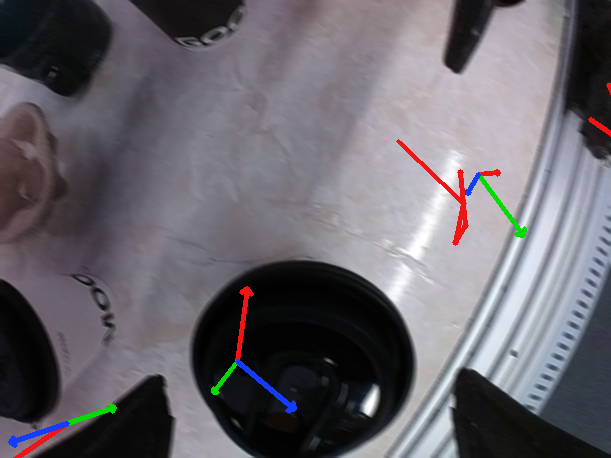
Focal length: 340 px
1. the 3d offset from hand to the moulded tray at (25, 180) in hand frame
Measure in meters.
left: 0.257, up: 0.026 and forward: 0.166
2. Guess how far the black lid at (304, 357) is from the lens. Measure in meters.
0.109
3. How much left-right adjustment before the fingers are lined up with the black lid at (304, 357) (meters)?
left: 0.002
